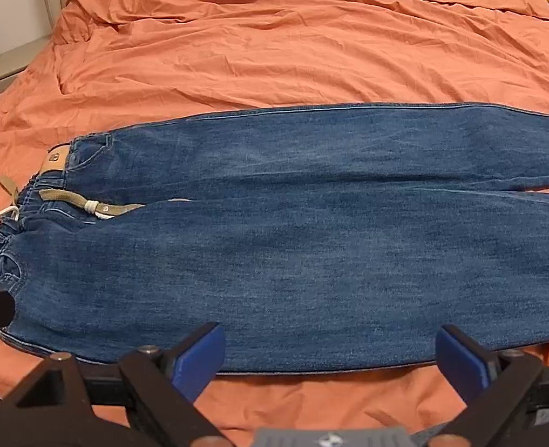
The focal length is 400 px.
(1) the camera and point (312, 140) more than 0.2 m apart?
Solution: yes
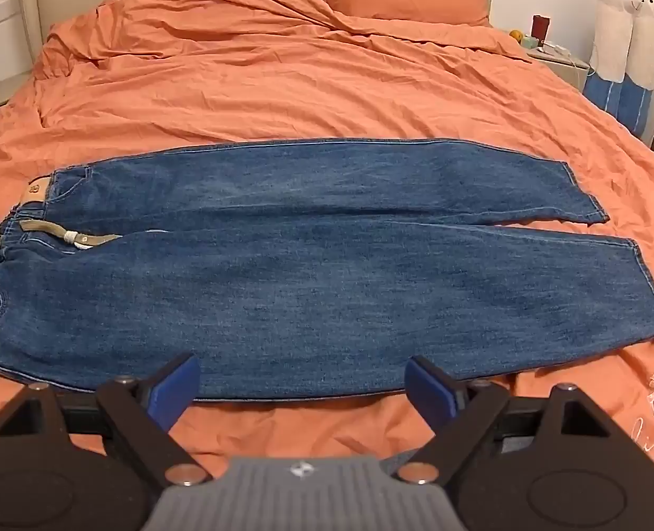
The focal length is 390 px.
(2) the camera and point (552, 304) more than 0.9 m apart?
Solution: no
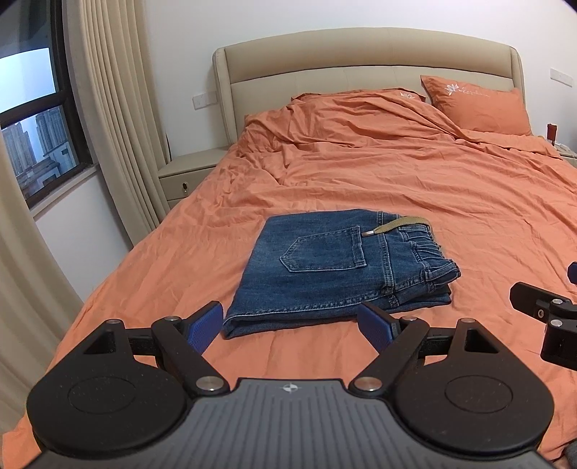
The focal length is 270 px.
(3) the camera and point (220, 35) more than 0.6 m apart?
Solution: yes
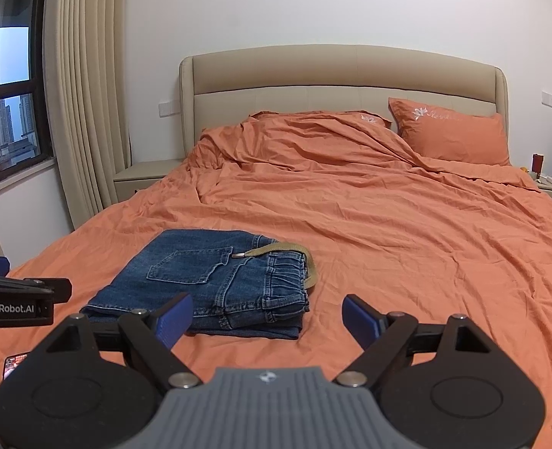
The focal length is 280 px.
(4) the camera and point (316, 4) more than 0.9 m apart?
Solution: yes
